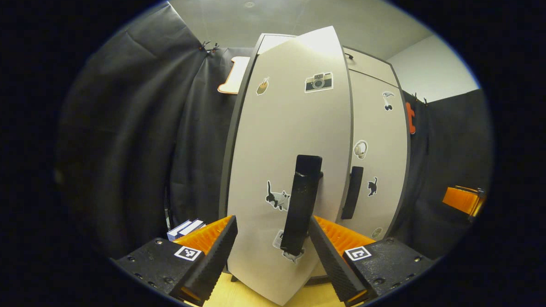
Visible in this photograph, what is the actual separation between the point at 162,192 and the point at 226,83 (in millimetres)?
709

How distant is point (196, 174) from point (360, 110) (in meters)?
0.758

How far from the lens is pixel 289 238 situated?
0.139m

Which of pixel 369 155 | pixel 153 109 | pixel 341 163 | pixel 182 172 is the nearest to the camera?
pixel 341 163

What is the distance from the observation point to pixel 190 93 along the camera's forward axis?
0.664 m

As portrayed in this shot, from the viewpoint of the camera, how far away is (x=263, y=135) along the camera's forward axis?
0.834ft

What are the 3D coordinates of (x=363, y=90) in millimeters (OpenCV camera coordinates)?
(241, -191, 303)

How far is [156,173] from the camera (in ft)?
1.650

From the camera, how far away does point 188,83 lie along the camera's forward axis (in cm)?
63.7

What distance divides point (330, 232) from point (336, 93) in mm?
176

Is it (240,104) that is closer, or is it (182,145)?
(240,104)

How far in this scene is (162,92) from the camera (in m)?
0.456

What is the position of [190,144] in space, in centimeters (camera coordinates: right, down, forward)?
(-42.5, -5.2, 67.4)

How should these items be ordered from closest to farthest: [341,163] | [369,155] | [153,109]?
[341,163], [369,155], [153,109]

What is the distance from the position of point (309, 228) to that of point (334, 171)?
2.91 inches

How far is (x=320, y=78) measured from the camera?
179 millimetres

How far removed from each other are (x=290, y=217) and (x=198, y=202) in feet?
2.348

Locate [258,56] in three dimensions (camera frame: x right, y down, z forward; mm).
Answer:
(-42, -322, 343)

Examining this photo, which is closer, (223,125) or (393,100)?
(393,100)

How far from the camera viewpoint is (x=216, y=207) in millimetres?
698

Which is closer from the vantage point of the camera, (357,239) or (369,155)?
(357,239)

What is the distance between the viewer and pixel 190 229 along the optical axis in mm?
400
